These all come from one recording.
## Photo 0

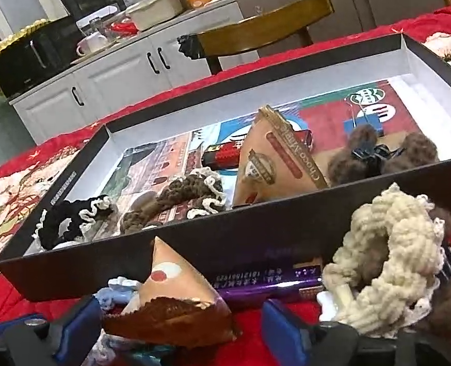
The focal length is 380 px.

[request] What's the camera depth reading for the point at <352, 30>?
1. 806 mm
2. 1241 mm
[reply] 2
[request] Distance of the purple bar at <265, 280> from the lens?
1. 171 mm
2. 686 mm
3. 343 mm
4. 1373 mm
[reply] 1
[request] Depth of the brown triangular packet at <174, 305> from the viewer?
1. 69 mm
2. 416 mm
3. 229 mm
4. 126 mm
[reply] 4
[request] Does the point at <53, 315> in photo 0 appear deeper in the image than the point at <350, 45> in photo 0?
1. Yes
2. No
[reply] 2
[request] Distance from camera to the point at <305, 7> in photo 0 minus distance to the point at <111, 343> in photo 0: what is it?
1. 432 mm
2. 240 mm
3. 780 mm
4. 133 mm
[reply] 3
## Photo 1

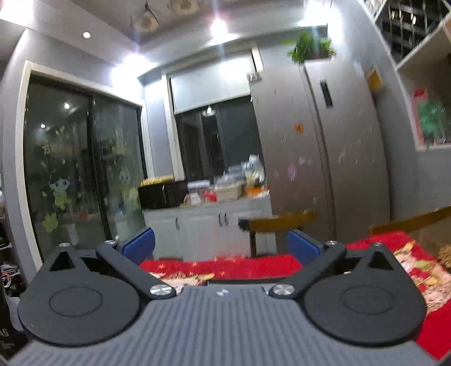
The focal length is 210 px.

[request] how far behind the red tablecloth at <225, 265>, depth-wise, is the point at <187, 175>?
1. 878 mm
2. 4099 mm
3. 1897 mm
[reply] 3
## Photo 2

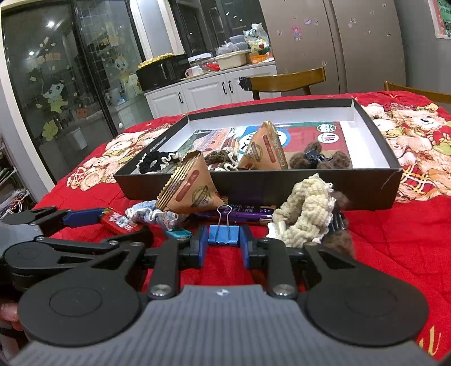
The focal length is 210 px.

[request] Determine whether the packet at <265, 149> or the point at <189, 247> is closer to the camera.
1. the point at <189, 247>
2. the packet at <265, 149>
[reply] 1
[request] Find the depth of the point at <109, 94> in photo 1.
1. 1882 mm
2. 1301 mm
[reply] 1
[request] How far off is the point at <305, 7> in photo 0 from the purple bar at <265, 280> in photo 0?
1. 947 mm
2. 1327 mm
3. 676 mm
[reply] 1
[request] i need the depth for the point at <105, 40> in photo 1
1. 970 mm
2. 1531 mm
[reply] 2
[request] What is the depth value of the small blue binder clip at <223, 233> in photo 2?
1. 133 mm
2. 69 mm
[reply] 1
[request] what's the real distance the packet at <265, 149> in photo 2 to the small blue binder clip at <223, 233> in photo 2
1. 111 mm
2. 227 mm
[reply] 1
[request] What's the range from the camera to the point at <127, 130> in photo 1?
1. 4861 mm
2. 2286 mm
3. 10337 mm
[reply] 2
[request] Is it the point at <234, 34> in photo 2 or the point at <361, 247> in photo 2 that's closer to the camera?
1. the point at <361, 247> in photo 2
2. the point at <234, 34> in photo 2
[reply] 1
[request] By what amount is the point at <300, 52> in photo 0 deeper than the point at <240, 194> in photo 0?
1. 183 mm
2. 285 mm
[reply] 2
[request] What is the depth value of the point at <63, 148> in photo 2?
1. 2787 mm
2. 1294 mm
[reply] 2
